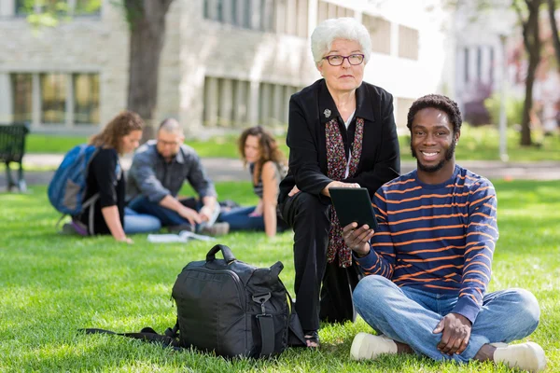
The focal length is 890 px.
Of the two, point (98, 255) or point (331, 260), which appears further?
point (98, 255)

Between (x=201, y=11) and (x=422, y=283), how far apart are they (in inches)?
1134

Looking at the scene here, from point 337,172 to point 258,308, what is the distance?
97 centimetres

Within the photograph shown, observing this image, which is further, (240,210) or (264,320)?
(240,210)

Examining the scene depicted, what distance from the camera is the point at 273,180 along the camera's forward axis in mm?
8977

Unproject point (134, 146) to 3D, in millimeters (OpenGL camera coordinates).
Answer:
(-1406, 384, -8664)

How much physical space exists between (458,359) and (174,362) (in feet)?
4.36

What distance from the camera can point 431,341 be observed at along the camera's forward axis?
164 inches

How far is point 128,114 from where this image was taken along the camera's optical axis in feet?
27.5

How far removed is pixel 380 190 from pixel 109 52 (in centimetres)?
2911

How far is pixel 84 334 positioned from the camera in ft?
15.7

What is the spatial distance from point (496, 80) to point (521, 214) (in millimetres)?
53646

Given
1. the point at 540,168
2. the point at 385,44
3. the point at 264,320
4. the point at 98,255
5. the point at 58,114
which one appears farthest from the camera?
the point at 58,114

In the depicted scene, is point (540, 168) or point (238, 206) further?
point (540, 168)

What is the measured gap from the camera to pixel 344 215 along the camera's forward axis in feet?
14.0

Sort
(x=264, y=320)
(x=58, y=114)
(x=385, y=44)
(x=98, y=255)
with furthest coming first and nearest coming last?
(x=58, y=114)
(x=385, y=44)
(x=98, y=255)
(x=264, y=320)

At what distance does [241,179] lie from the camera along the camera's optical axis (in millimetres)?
17094

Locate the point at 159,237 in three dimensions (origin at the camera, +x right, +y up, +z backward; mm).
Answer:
(-1195, -503, -8844)

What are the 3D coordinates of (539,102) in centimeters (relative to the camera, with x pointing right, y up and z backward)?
(1520, 496, -5250)

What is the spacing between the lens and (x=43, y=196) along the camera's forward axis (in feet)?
43.7

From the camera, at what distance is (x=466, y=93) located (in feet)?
210

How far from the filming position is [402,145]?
29391 mm

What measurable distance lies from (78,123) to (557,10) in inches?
724
